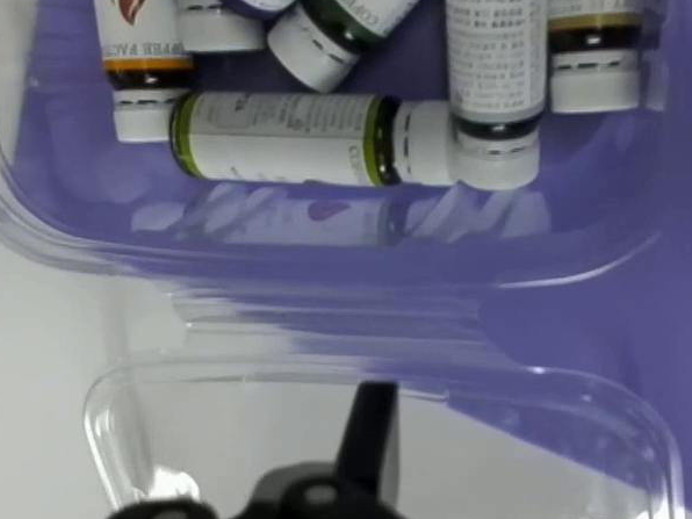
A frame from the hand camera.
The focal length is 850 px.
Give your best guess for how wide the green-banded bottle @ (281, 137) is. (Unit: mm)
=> 23 mm
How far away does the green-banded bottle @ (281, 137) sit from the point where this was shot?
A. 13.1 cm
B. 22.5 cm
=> B
